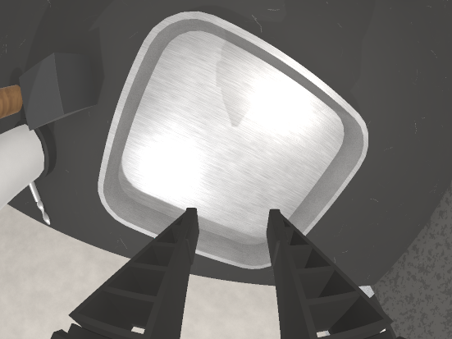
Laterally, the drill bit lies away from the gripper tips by 0.314 meters to the left.
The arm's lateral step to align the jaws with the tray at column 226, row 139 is 0.008 meters to the left.
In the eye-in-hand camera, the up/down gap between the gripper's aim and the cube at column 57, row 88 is 0.096 meters up.
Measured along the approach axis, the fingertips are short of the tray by 0.103 meters.
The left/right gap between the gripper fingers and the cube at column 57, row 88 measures 0.149 meters to the left.
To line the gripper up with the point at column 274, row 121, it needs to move 0.041 meters to the right.
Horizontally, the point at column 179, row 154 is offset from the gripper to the left.
